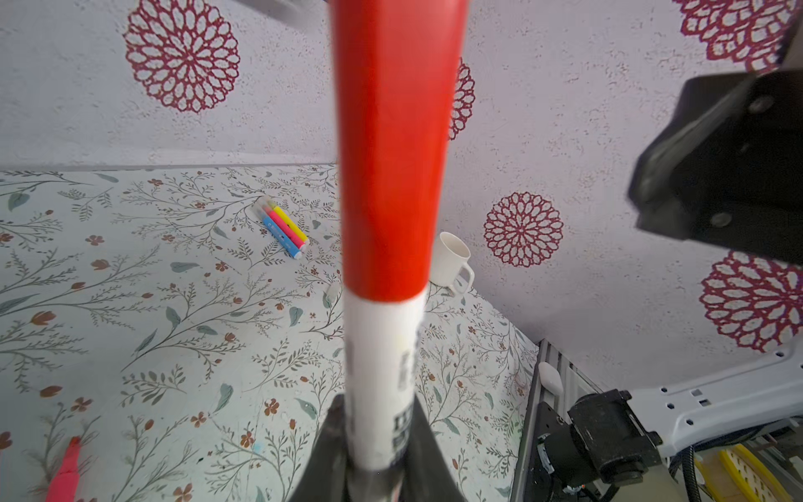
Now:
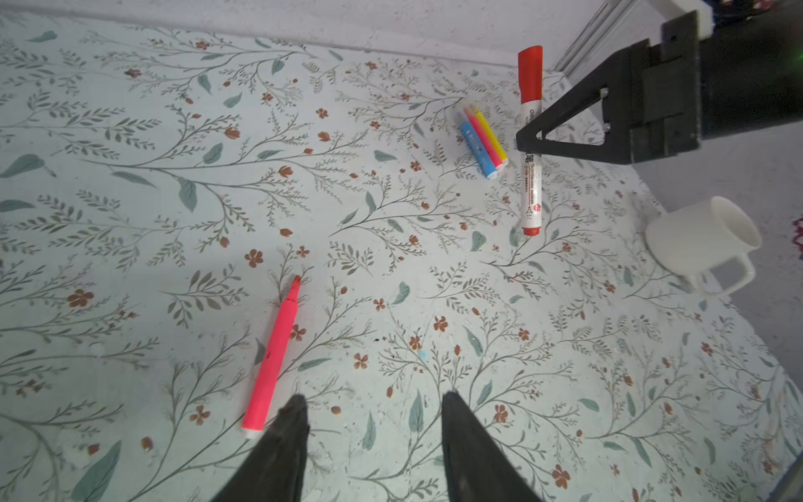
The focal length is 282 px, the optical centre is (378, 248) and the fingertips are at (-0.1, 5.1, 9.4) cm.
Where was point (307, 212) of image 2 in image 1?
[83, 356]
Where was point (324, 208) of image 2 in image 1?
[109, 343]
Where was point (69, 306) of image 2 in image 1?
out of view
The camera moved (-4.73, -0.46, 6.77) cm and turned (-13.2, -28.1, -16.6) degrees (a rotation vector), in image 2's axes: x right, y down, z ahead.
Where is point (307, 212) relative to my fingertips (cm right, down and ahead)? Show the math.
Match in image 1: (83, 356)
Lens distortion: small
Without the rotation = (83, 356) rotated by (13.2, 28.1, 16.6) degrees = (284, 222)
Disparity in x = 284 − 307 = -23 px
Pixels from centre = 284 − 378 = -94 px
Depth = (focal length × move right − pixels from centre × move ahead) / disparity = (282 × (-4.73) − (-94) × 6.77) / (-23) = (-1333.86 − (-636.38)) / (-23) = -697.48 / (-23) = 30.3 cm
Right of the camera ≈ -7.6 cm
Down from the camera ≈ -3.6 cm
From the fingertips = (right, down, depth) − fingertips = (-7.6, -3.6, 30.3) − (-0.1, 5.1, 9.4) = (-7.5, -8.7, 20.9) cm
Between the fingers? no
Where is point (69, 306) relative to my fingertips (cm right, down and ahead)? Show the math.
Match in image 1: out of view, so can't triangulate
Depth by eye ≈ 21.5 cm
Right of the camera ≈ -23.7 cm
Down from the camera ≈ 4.2 cm
From the fingertips = (right, down, depth) − fingertips = (-23.7, 4.2, 21.5) − (-0.1, 5.1, 9.4) = (-23.6, -0.9, 12.1) cm
Between the fingers? no
